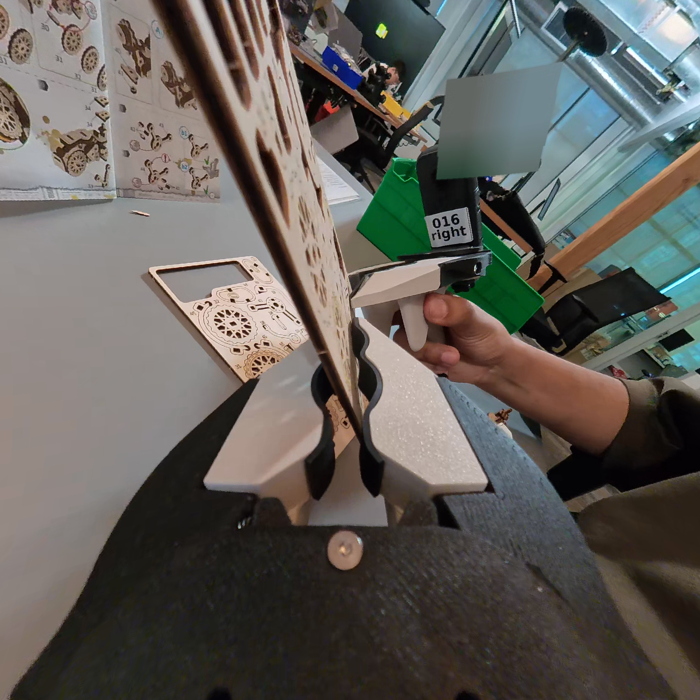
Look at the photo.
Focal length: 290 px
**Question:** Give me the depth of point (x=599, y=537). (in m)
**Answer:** ~0.255 metres

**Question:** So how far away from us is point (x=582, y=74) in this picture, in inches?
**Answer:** ~181.7 inches

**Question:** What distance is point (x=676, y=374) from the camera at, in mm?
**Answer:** ~3750 millimetres

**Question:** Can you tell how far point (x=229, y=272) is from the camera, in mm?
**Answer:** ~226 millimetres

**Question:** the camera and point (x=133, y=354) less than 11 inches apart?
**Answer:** yes

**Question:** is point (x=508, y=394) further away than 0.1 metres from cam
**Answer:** yes

